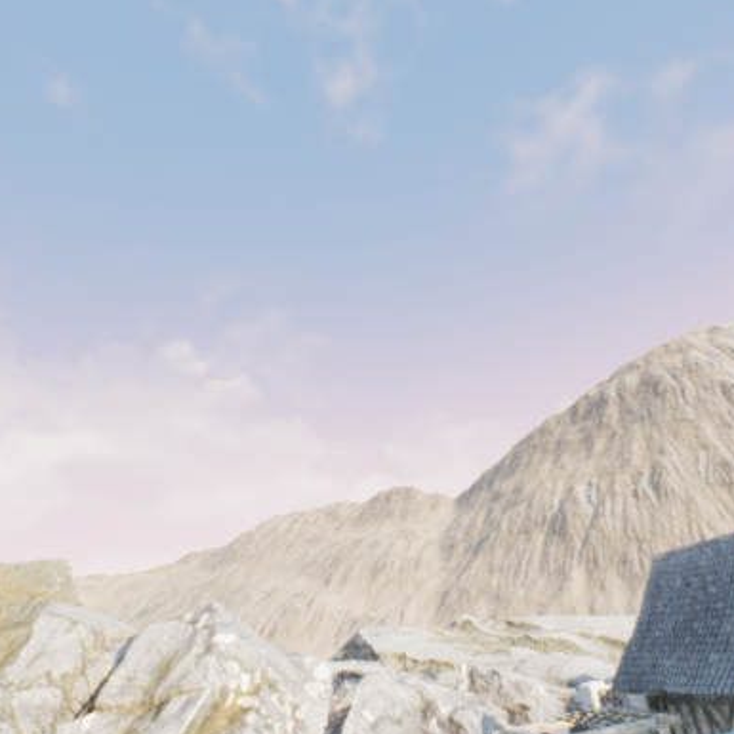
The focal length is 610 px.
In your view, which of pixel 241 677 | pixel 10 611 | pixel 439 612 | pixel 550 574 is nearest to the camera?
pixel 241 677

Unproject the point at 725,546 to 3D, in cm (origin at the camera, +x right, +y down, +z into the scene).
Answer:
(915, 453, 1504)

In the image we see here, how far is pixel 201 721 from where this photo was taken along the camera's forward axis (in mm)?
18107

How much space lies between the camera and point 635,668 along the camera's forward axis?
51.2 ft

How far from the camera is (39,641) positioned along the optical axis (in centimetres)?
2136

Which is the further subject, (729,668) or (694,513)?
(694,513)

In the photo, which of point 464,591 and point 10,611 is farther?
point 464,591

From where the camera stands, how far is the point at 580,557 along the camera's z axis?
72.1 metres

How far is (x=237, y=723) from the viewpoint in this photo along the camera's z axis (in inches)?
730

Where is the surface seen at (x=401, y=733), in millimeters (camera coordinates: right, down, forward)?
(1249, 11418, 20143)

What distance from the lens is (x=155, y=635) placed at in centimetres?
2134

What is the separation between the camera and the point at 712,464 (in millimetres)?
72527

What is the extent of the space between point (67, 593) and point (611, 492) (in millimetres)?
67914

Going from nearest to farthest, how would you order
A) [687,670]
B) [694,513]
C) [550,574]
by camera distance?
[687,670]
[694,513]
[550,574]

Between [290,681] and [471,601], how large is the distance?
62920mm

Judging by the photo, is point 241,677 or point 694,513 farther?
point 694,513

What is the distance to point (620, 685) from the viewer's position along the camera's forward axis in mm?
15734

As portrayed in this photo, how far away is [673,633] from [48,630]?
19.3 m

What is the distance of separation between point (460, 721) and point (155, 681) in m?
9.56

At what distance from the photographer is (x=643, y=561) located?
6520 centimetres

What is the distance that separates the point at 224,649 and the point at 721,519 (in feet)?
204

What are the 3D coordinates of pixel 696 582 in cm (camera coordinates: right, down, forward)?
(851, 549, 1534)

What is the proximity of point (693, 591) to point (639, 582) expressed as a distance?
5473 cm
